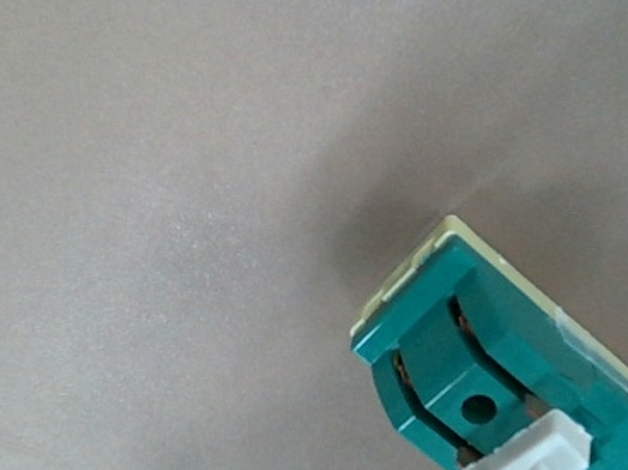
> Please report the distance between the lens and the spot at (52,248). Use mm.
roughly 219 millimetres
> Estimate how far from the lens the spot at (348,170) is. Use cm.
roughly 19.4 centimetres
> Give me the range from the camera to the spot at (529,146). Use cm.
roughly 18.3 centimetres
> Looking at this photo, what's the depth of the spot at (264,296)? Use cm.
roughly 21.1 centimetres
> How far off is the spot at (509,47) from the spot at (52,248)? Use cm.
roughly 15.2 centimetres
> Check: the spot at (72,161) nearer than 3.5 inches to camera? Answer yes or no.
no
